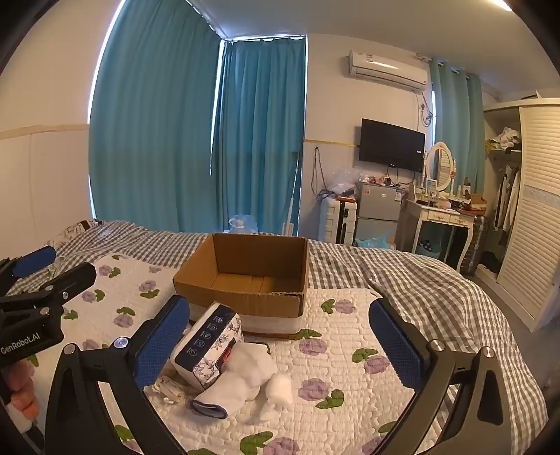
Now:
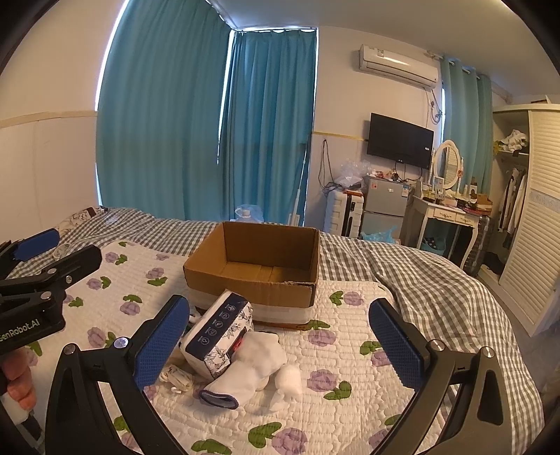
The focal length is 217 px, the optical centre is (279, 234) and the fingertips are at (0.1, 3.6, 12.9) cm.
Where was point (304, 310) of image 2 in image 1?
[294, 320]
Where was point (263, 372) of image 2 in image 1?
[252, 383]
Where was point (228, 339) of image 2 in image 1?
[216, 350]
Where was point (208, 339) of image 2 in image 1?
[197, 350]
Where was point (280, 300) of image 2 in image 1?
[268, 311]
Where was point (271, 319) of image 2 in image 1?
[261, 329]
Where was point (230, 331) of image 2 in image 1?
[219, 342]
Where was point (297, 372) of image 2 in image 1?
[288, 382]
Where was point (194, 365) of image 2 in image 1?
[184, 376]
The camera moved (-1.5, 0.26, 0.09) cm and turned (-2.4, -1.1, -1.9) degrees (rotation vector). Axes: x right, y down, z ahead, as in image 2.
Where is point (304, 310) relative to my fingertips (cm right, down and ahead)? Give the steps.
In image 1: (294, 320)
Lens distortion: small
Without the rotation = (294, 320) rotated by (2.4, 1.1, 1.9) degrees = (295, 310)
Shift in x = 295 − 304 = -9 px, too small to triangulate
Depth by eye ≈ 32.8 cm
Right of the camera ≈ 4.0 cm
Down from the camera ≈ 12.0 cm
Offset = (right, down, depth) − fingertips = (4.0, 12.0, 32.8) − (0.1, 3.6, 12.9) = (3.9, 8.4, 19.9) cm
Is that point where the fingertips would close? no
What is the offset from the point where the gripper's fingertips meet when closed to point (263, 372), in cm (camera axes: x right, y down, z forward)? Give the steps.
In image 1: (252, 383)
Lens distortion: too large to triangulate
Depth by eye ≈ 23.6 cm
Right of the camera ≈ -2.1 cm
Down from the camera ≈ 17.7 cm
Offset = (right, down, depth) − fingertips = (-2.1, 17.7, 23.6) − (0.1, 3.6, 12.9) = (-2.2, 14.1, 10.7) cm
Is that point where the fingertips would close? no
